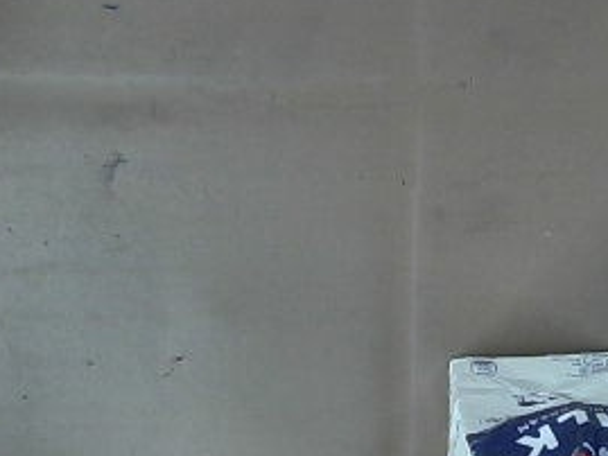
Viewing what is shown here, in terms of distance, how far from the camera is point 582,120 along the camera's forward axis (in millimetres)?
422

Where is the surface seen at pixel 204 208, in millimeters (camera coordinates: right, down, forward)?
(-40, -7, 437)

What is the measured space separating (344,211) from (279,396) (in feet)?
0.274

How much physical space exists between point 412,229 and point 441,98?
54mm

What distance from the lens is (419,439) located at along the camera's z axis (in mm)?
439

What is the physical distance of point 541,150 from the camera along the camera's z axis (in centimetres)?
42.4

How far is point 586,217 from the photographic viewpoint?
16.75 inches

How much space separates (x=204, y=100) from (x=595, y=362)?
0.625 feet

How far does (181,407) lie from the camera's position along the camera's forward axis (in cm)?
44.5

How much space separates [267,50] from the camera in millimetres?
429

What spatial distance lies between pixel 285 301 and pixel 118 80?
11.1 cm

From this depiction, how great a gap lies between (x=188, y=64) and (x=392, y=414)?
0.546 ft

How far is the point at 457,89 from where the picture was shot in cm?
42.5

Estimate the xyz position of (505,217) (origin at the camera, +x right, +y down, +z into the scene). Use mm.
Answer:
(83, -4, 428)

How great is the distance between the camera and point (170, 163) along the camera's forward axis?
0.436 metres

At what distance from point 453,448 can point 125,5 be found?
21.7cm

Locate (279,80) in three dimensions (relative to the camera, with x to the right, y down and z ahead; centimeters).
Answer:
(-0.9, -5.9, 43.0)

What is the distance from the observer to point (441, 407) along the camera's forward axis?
437mm
